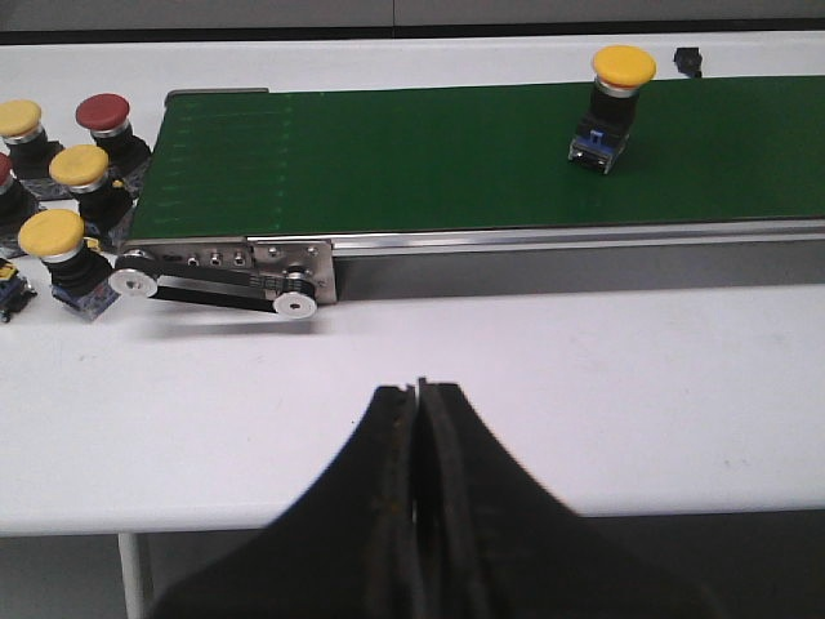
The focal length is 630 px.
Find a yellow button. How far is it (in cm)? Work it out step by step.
Position in the image: (623, 65)
Opposite edges: (593, 66), (655, 66)
Size in pixels = 655 - 593 = 62 px
Real size ≈ 3.7 cm
Depth = focal length × real size / size in pixels = 630 × 3.7 / 62 = 37.6 cm
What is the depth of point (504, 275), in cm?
46.9
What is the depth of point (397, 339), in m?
0.43
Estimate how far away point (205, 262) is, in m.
0.41
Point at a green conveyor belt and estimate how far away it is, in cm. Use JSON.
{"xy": [250, 164], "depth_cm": 44.0}
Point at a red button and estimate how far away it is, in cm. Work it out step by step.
Position in the image: (101, 112)
Opposite edges: (76, 112), (128, 112)
Size in pixels = 128 - 76 = 52 px
Real size ≈ 3.7 cm
Depth = focal length × real size / size in pixels = 630 × 3.7 / 52 = 44.8 cm
